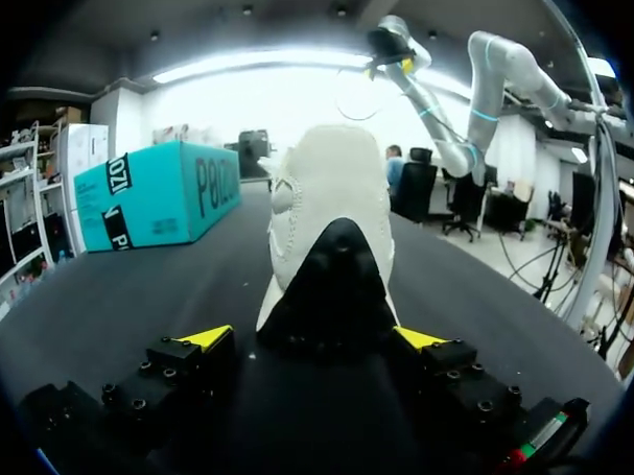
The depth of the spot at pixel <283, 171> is 10.9 cm.
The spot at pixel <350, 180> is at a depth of 9.5 cm.
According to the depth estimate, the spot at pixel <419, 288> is 18.1 cm from the camera.
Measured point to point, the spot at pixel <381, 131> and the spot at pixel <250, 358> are 354.5 cm apart.
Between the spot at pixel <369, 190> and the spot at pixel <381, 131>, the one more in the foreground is the spot at pixel <369, 190>.
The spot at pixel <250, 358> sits 11.0 cm from the camera.
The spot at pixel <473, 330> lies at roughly 11.9 cm from the camera.
